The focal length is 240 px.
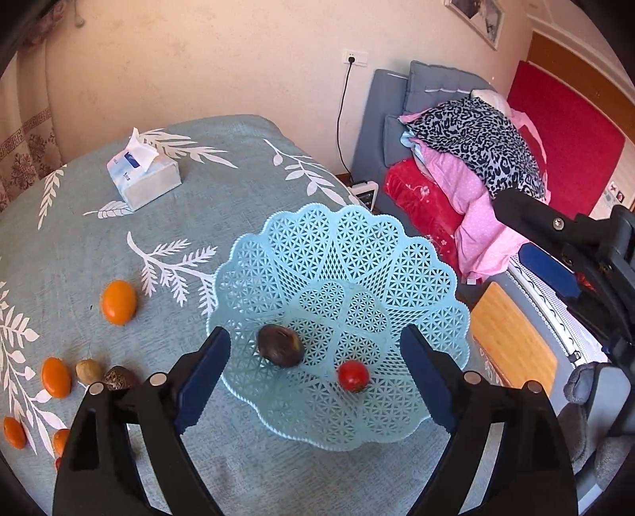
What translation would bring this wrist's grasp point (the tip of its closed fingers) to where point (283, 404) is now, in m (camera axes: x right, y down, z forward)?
(-0.022, 0.067, 0.024)

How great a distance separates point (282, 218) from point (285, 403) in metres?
0.161

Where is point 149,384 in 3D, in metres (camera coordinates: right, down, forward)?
(-0.059, 0.043, 0.064)

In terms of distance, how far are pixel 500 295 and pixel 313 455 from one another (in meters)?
1.082

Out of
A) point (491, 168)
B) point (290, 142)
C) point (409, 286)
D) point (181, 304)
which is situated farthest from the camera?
point (491, 168)

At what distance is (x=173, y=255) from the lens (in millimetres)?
244

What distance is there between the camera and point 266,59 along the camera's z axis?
0.824 m

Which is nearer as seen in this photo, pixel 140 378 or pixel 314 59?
pixel 140 378

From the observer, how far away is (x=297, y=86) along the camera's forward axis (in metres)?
1.012

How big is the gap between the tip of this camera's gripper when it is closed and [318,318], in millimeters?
96

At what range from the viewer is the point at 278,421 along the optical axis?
13.2 centimetres

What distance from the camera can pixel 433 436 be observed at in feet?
0.517

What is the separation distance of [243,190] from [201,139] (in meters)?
0.203

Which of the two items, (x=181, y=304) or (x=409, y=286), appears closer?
(x=181, y=304)

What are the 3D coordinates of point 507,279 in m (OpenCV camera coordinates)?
(0.925, 0.080, 0.904)

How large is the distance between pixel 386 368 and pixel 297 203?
0.755ft

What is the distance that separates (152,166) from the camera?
264mm

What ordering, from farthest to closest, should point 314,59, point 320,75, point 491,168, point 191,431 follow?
1. point 320,75
2. point 314,59
3. point 491,168
4. point 191,431

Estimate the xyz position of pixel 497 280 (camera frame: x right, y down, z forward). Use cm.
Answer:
(88.6, 8.5, 94.9)

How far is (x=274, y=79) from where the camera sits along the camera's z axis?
3.040 feet

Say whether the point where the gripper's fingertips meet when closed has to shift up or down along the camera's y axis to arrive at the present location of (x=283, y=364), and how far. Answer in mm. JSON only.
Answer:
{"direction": "down", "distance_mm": 42}

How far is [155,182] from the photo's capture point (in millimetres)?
277

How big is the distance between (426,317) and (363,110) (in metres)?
1.510

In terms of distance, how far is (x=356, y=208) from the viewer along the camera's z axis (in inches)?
9.59

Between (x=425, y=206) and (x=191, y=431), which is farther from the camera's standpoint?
(x=425, y=206)

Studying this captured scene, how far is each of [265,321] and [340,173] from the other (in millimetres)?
1599

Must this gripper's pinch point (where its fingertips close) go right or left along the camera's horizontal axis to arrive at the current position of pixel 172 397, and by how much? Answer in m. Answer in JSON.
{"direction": "left", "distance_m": 0.047}
